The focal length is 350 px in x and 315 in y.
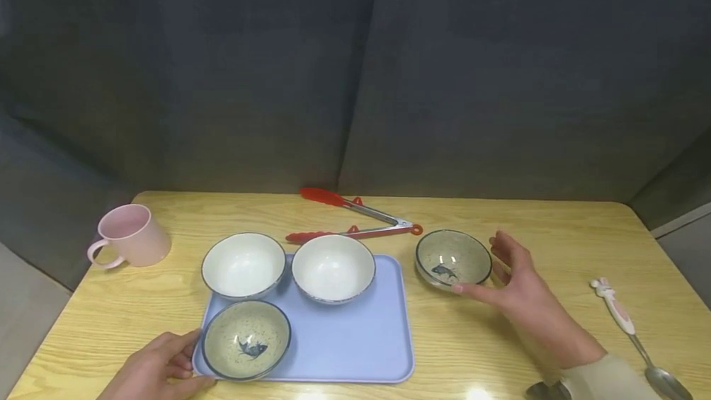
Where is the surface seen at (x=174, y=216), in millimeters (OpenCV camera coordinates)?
(-358, 36, 662)

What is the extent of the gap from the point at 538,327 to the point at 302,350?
11.81 inches

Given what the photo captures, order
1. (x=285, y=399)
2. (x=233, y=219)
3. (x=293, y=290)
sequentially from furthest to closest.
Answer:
(x=233, y=219), (x=293, y=290), (x=285, y=399)

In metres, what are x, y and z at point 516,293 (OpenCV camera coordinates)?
(0.195, 0.126, 0.434)

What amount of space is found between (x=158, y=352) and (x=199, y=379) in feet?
0.223

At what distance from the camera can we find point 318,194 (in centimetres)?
67.9

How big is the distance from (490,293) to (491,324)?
123 mm

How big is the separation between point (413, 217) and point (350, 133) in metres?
0.239

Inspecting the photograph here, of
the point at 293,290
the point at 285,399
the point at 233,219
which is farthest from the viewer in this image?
the point at 233,219

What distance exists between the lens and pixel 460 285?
46.6 centimetres

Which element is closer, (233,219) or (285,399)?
(285,399)

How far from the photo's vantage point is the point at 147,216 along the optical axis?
0.539 metres

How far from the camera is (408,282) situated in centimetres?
55.9

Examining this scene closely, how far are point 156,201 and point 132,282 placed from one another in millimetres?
215

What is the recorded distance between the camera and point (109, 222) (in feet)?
1.701

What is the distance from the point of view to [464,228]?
2.098 ft

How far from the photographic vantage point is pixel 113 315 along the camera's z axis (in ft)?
1.671

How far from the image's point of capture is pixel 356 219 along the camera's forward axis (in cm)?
67.3

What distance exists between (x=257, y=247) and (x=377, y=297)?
211 millimetres

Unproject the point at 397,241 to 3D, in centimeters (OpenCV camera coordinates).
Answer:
(7.4, 8.1, 61.7)

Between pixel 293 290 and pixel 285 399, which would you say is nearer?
pixel 285 399

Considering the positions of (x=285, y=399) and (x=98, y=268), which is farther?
(x=98, y=268)

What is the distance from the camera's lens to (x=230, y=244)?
21.18 inches
